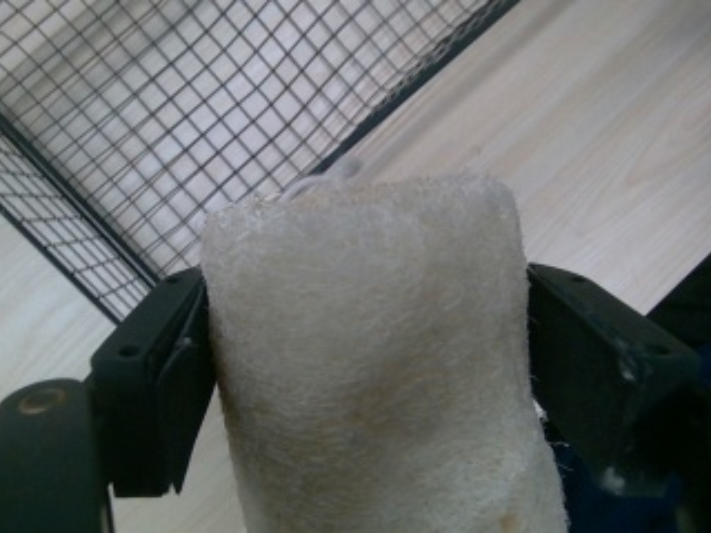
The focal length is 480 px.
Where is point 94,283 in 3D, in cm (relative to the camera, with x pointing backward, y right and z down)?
(-24.6, -13.9, 0.9)

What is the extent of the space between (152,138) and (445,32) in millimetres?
173

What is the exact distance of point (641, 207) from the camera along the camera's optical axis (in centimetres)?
30.7

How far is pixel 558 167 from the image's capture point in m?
0.294

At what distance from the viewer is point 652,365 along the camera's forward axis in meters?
0.068

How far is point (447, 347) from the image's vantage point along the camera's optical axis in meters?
0.077

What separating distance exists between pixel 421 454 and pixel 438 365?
0.015 metres

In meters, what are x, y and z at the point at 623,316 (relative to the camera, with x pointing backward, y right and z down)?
(-0.079, 0.042, 0.008)

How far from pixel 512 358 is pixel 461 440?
16 millimetres

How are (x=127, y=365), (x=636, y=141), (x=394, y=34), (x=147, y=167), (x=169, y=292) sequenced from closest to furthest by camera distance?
(x=127, y=365) < (x=169, y=292) < (x=147, y=167) < (x=394, y=34) < (x=636, y=141)

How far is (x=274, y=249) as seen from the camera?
7.4 centimetres

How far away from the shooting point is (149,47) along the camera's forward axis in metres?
0.245

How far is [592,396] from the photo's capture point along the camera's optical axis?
7.7cm

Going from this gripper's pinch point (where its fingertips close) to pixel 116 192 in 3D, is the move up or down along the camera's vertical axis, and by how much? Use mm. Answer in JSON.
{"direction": "up", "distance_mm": 46}

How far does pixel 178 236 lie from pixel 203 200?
2.3cm

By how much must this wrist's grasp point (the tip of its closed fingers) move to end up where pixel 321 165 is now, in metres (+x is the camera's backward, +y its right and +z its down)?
(-0.148, -0.022, -0.061)

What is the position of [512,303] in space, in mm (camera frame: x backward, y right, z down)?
(-83, 26, 6)

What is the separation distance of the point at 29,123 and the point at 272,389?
0.787 ft

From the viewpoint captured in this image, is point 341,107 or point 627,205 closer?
point 341,107

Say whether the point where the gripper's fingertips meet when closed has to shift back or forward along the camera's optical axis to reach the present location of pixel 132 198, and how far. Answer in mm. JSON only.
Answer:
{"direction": "forward", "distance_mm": 133}

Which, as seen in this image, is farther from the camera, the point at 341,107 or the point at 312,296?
the point at 341,107

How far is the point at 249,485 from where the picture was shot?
3.27 inches

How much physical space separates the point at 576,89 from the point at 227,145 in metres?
0.207

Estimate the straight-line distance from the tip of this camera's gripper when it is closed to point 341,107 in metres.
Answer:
0.180

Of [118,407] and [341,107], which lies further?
[341,107]

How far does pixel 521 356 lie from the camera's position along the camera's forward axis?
8.4cm

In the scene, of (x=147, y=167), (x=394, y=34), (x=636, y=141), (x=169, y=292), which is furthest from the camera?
(x=636, y=141)
